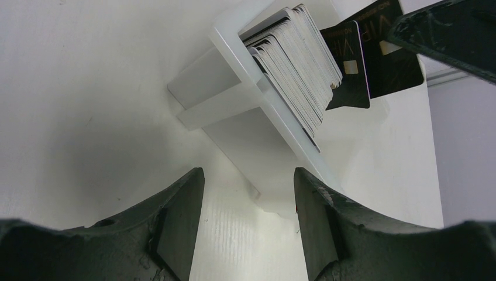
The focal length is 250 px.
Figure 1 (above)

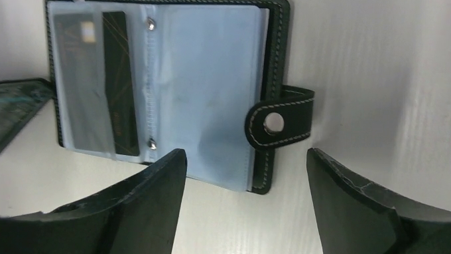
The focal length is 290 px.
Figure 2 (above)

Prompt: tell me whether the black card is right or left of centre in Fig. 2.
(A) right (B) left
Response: B

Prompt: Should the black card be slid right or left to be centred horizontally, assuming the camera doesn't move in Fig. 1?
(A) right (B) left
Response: B

